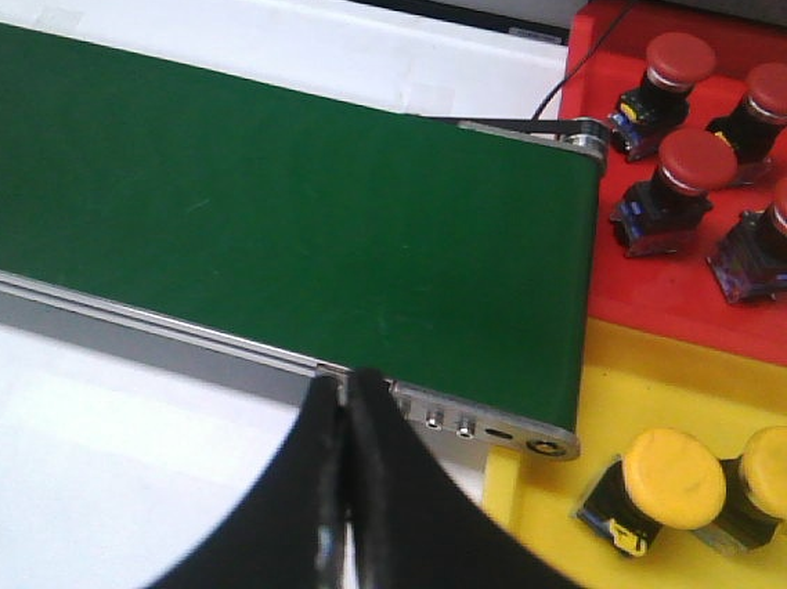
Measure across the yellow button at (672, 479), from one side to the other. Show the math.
Real size ≈ 3.5 cm
Edges: (642, 510), (705, 448)
Size in the image = √((705 - 642)² + (510 - 448)²) = 88 px
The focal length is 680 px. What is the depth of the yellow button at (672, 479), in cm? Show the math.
Distance from the camera = focal length × real size / size in the image = 680 × 3.5 / 88 = 27.0 cm
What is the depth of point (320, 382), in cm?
10.6
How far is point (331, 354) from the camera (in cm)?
29.6
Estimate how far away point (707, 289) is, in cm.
39.3
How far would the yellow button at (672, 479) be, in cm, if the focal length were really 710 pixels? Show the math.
Distance from the camera = focal length × real size / size in the image = 710 × 3.5 / 88 = 28.2 cm
